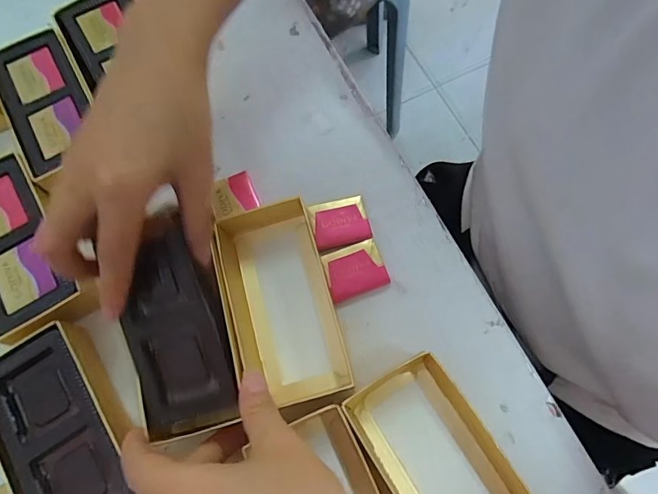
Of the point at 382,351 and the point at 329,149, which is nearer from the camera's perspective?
the point at 382,351

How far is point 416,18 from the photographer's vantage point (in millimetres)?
1295

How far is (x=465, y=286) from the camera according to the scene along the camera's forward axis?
0.28 metres

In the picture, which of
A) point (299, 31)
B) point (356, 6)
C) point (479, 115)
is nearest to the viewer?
point (299, 31)

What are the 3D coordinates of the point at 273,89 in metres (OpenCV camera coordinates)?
(-0.041, -0.118, 0.338)

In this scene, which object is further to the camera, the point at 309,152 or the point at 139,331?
the point at 309,152

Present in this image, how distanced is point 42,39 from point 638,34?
364 millimetres

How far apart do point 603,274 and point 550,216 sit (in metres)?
0.04

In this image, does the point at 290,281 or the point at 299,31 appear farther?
the point at 299,31

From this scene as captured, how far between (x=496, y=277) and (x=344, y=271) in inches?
6.30

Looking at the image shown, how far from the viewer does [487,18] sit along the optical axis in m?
1.21

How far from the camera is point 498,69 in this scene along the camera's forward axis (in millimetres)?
256

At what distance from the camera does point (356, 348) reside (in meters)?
0.28

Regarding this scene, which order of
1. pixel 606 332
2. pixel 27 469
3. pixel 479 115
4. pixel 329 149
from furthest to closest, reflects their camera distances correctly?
pixel 479 115, pixel 329 149, pixel 606 332, pixel 27 469

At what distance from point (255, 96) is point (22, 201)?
172 mm

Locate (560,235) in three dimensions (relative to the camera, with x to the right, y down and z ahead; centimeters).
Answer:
(14.2, -0.7, 27.7)

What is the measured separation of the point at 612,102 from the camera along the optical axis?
209mm

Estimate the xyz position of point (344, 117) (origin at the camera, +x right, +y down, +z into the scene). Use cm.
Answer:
(1.1, -9.5, 33.0)

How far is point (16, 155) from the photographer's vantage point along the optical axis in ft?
0.96

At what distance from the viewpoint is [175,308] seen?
244 mm

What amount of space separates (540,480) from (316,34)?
1.125 ft

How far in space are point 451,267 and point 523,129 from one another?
0.09m

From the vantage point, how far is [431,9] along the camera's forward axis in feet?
4.23
